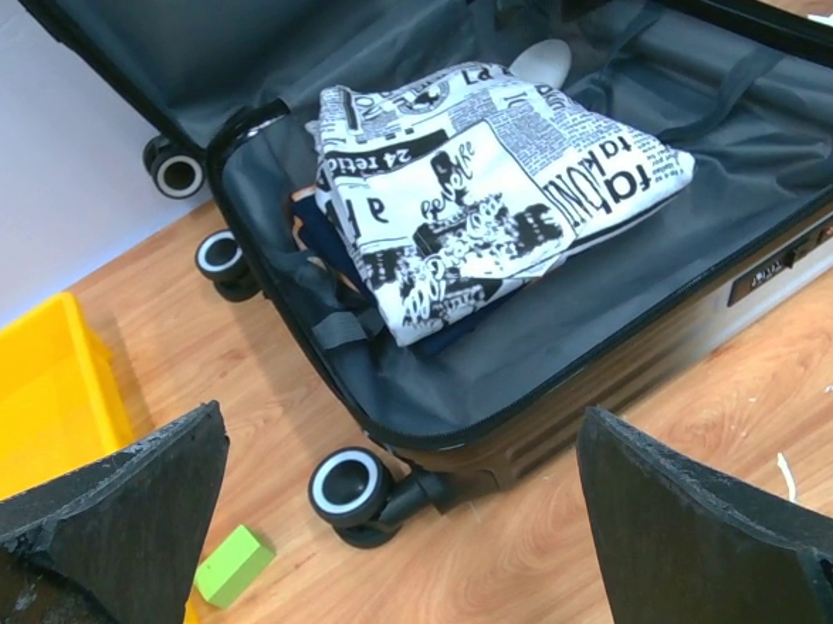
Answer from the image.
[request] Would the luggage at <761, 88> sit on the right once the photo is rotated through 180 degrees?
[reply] No
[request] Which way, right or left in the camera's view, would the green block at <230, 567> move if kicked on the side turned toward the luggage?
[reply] Left
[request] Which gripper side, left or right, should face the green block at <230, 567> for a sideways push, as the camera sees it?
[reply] Left
